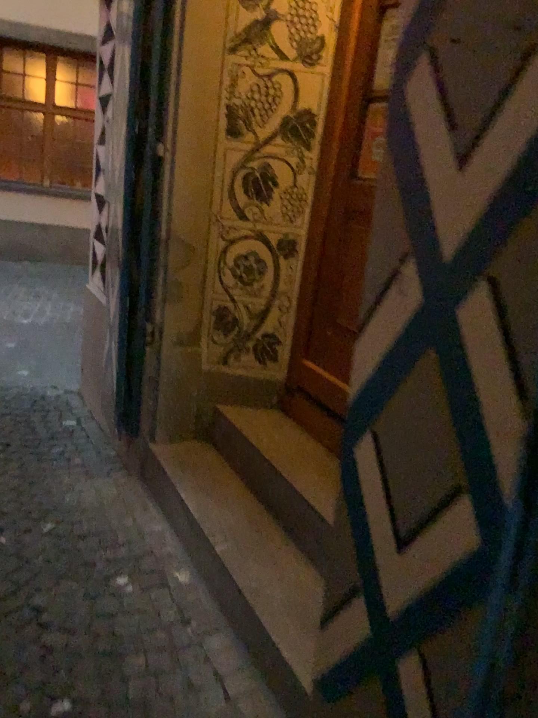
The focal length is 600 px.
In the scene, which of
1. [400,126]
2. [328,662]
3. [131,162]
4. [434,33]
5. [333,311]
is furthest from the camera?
[131,162]

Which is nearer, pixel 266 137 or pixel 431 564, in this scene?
pixel 431 564

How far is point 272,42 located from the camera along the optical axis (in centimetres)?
235

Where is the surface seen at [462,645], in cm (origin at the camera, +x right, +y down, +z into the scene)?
(30, 45, 91)

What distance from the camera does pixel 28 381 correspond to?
4098 millimetres

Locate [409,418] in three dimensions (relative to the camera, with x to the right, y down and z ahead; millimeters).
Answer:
(223, 106, 943)

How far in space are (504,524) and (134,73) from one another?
231 cm

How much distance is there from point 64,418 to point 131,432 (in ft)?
3.24

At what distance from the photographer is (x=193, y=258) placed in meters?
2.58

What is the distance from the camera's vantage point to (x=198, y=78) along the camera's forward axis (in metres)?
2.36

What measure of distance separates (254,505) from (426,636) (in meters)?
1.38

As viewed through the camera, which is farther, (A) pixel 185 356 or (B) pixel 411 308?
(A) pixel 185 356

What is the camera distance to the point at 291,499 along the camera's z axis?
2105 millimetres

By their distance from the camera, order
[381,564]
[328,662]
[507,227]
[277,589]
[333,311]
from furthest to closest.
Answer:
[333,311] > [277,589] > [328,662] > [381,564] > [507,227]

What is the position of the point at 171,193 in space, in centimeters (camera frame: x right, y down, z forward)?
(-40, -65, 245)

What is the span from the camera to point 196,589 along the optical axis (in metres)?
2.02

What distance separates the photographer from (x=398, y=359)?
3.16ft

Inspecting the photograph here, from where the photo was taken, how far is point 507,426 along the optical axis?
807 millimetres

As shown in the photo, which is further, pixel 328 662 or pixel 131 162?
pixel 131 162

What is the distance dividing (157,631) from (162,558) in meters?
0.37

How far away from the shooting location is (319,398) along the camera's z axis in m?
2.47

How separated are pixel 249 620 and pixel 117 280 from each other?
152 cm

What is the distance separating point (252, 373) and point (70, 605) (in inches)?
47.0
